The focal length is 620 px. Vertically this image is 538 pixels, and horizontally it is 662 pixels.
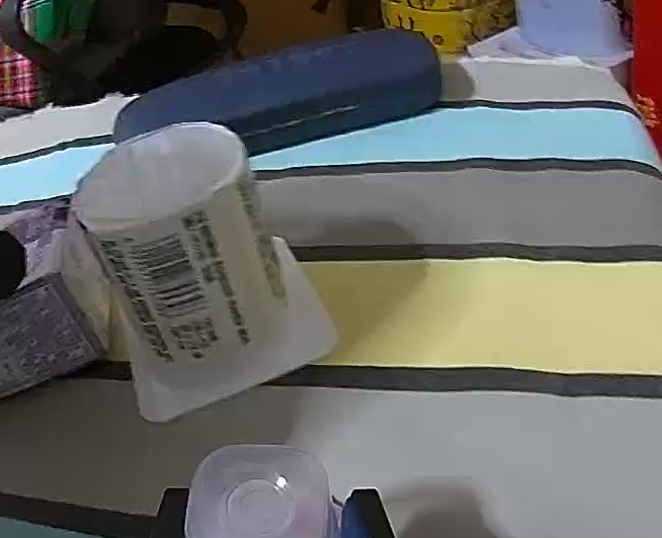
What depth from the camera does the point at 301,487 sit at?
3.76 inches

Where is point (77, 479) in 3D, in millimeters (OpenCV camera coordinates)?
(-69, 57, 153)

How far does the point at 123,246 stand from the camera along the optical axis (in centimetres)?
14.0

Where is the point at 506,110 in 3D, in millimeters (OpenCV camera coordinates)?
(77, -70, 258)

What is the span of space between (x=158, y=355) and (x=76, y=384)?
0.037 meters

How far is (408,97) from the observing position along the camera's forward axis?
26.1 centimetres

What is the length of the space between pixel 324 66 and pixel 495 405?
0.174 metres

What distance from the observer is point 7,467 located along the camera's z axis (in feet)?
0.523

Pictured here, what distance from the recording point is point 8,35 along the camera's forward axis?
0.508m

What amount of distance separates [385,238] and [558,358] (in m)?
0.073

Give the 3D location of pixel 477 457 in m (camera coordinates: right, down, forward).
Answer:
(0.035, 0.044, 0.140)

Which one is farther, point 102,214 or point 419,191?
point 419,191

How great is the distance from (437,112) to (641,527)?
0.636ft

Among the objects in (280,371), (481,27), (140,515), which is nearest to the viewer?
(140,515)

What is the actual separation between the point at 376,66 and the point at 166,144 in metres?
0.131

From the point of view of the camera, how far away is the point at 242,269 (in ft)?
0.512

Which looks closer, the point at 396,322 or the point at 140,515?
the point at 140,515

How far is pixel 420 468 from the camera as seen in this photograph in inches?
5.53

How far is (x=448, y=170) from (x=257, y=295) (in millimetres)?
103

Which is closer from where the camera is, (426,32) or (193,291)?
(193,291)

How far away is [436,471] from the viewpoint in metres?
0.139

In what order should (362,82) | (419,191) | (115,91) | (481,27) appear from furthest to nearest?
(481,27) → (115,91) → (362,82) → (419,191)

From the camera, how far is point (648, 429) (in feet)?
0.447
